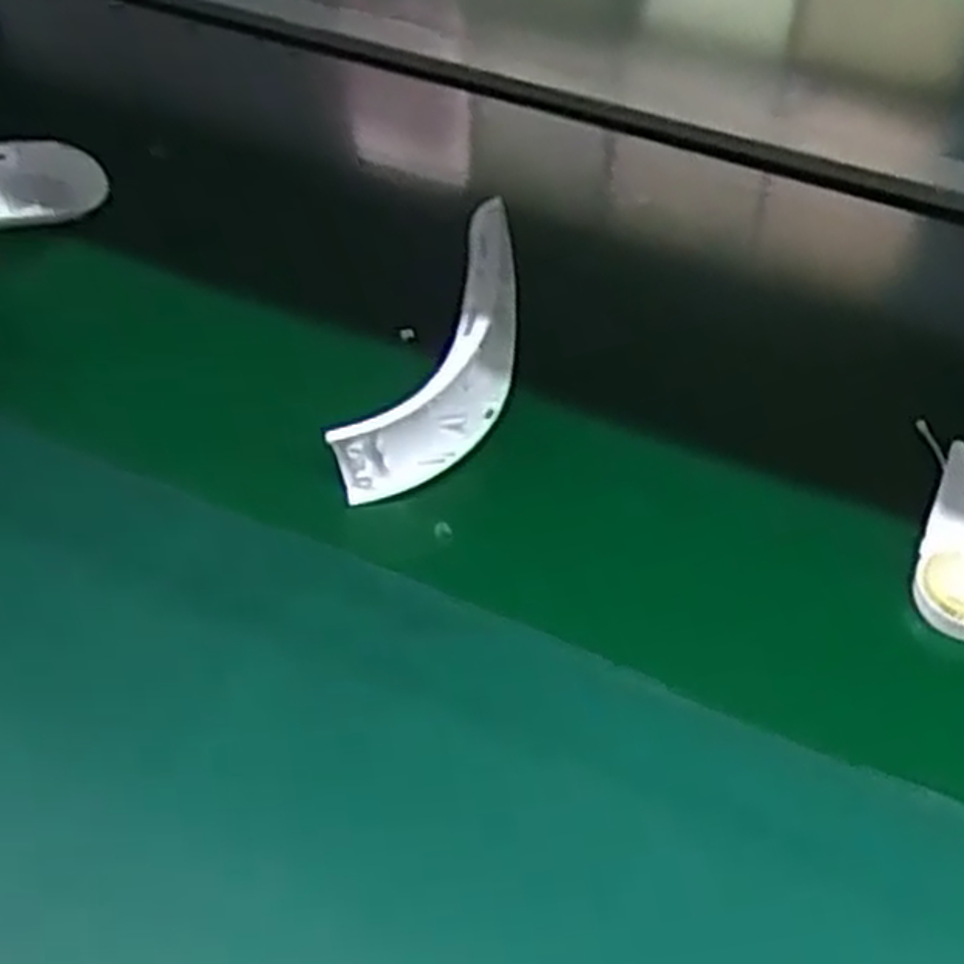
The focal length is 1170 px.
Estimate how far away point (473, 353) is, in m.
0.55
